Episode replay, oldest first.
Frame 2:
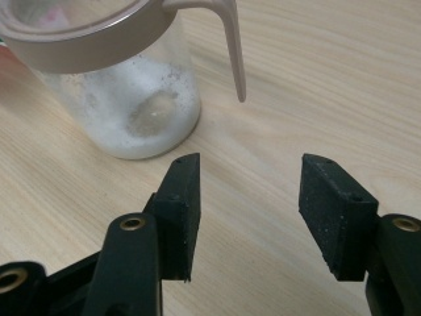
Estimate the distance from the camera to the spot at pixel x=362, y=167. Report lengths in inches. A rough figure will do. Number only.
6
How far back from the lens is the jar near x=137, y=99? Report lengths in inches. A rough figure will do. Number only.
6
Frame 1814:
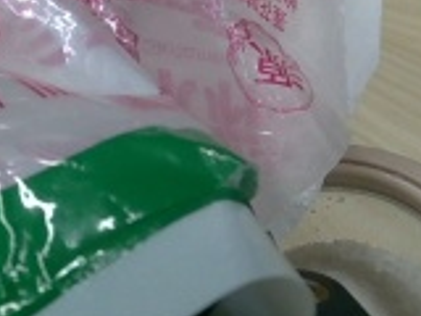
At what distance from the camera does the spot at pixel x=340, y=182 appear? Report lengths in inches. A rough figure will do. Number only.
6
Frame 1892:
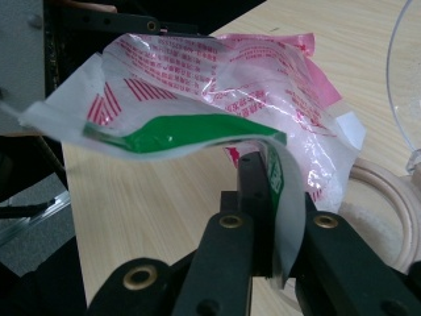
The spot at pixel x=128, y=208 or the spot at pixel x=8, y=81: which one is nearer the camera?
spot at pixel x=8, y=81
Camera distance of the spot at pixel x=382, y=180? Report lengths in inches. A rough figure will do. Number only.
5
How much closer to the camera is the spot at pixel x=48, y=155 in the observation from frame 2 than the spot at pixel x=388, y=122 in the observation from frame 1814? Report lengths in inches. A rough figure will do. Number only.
3
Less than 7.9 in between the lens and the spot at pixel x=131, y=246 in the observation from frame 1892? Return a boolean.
false
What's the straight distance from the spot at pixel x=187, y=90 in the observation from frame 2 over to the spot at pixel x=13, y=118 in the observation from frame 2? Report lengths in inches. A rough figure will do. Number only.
6
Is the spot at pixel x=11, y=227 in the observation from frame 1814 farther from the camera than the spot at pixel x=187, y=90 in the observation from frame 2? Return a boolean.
false
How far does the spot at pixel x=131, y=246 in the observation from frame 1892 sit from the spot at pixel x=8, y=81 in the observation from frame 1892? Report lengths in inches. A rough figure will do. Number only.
8
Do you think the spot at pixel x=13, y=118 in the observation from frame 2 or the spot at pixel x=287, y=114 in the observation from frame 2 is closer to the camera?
spot at pixel x=287, y=114 in the observation from frame 2
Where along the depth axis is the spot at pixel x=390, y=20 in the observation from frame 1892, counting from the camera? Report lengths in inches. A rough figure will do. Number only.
14
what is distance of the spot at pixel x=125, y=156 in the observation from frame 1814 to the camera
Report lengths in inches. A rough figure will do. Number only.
3
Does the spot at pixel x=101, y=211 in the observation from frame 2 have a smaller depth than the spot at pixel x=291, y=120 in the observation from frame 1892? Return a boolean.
false
